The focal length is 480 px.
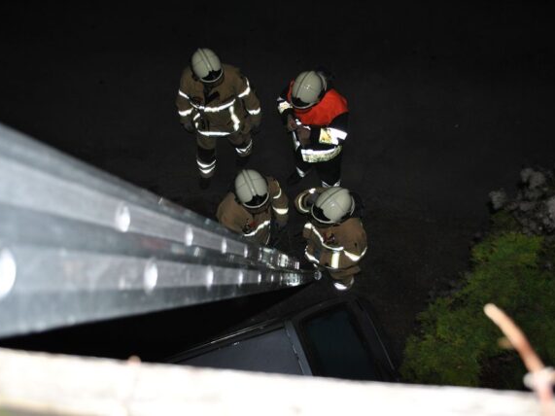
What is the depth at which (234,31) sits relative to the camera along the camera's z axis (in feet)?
21.6

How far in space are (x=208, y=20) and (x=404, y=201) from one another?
11.9ft

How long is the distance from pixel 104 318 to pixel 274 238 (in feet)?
14.1

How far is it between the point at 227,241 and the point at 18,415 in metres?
1.44

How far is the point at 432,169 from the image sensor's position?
593cm

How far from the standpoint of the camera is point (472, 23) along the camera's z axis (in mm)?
6391

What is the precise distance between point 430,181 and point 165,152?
3.32 meters

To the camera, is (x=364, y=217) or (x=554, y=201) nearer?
(x=554, y=201)

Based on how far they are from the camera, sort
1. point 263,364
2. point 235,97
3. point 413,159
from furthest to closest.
point 413,159
point 235,97
point 263,364

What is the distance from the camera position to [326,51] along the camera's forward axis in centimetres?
642

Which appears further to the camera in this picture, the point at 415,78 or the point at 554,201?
the point at 415,78

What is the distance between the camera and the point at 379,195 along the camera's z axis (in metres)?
5.87

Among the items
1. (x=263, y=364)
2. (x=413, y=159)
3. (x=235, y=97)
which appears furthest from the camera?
(x=413, y=159)

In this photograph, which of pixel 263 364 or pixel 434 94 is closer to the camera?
pixel 263 364

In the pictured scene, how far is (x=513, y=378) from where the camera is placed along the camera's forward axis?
4021 mm

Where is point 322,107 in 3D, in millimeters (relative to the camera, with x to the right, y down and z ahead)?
(447, -1009, 4872)

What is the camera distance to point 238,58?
21.2 feet

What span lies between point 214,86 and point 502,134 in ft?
11.8

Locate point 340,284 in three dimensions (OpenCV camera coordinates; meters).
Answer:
(0.64, 0.77, 4.90)

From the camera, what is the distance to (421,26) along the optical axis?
643 cm

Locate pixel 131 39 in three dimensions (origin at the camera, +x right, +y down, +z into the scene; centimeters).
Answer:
(-203, -235, 670)

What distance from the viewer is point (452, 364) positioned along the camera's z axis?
4.17m

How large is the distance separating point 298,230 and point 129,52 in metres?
3.43
